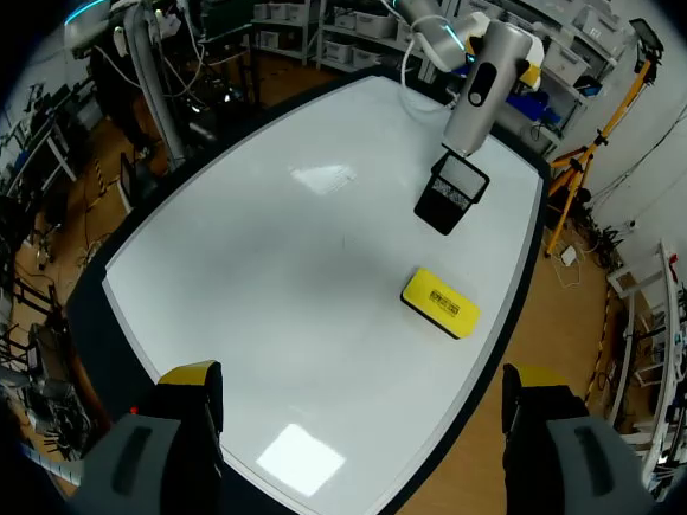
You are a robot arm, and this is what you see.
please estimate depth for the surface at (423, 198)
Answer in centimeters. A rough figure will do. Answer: It's roughly 36 centimeters from the lens.
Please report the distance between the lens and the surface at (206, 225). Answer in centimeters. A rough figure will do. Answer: Maybe 36 centimeters.
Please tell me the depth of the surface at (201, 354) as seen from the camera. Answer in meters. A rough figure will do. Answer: That's 0.28 meters.
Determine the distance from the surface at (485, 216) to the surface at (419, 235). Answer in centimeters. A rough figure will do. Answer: About 15 centimeters apart.
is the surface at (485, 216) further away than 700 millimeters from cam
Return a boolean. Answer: false
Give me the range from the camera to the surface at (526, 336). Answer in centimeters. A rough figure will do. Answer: Close to 110 centimeters.
